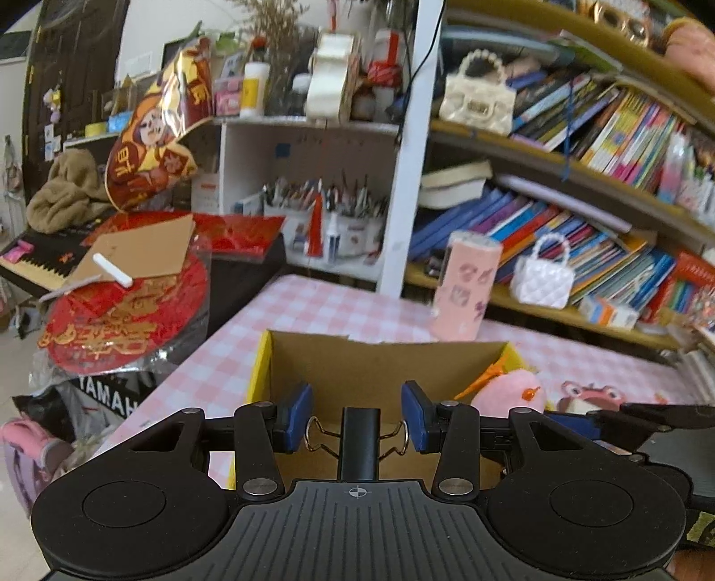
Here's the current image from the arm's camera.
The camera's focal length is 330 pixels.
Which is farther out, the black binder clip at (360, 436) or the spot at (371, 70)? the spot at (371, 70)
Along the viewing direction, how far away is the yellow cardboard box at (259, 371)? 23.9cm
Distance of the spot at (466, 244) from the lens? 44.3cm
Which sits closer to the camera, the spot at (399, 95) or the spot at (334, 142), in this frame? the spot at (399, 95)
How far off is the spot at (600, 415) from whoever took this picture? 15.6cm
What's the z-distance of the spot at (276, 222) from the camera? 66.9cm
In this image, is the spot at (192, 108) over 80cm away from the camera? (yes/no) no
